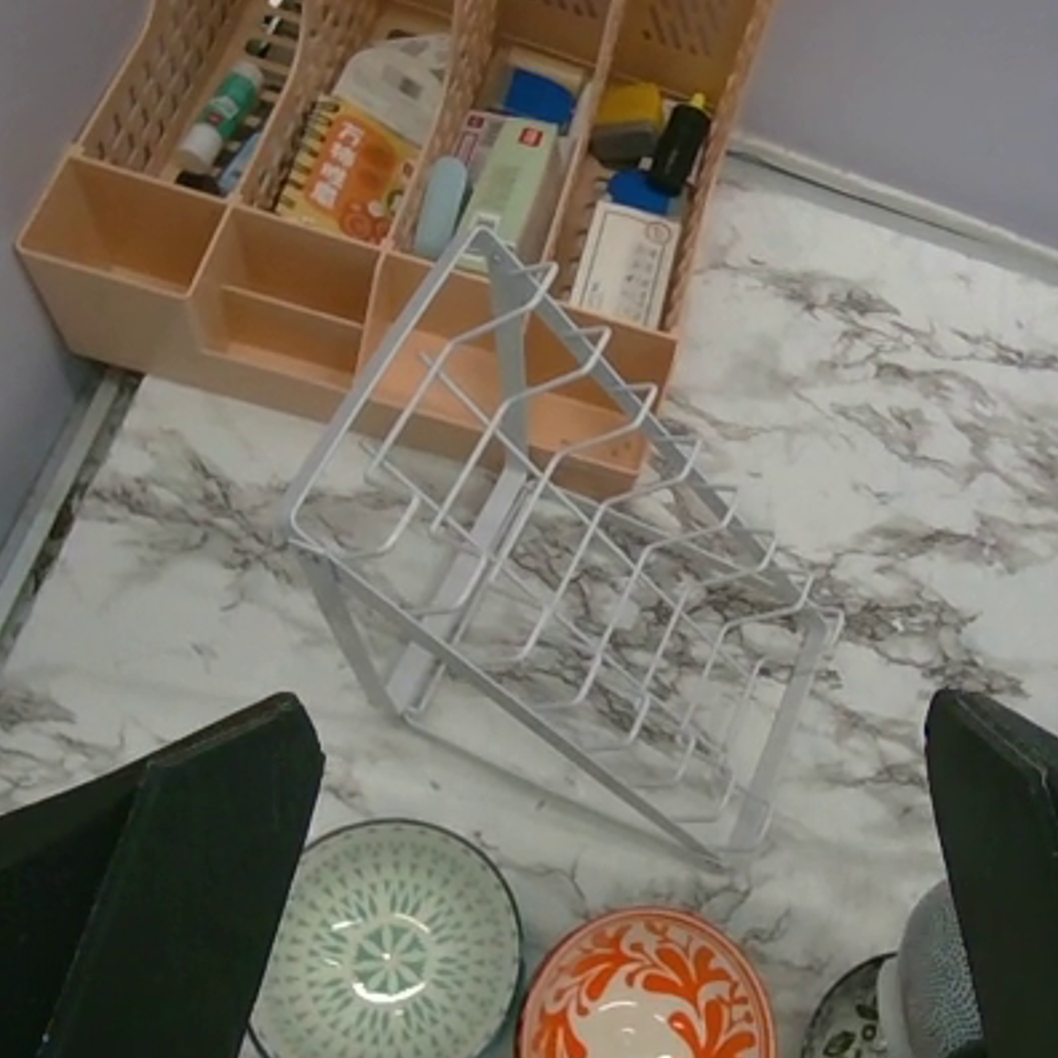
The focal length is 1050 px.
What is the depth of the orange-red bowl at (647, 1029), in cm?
46.6
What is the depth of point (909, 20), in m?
0.653
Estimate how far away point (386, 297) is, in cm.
55.4
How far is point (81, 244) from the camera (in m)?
0.546
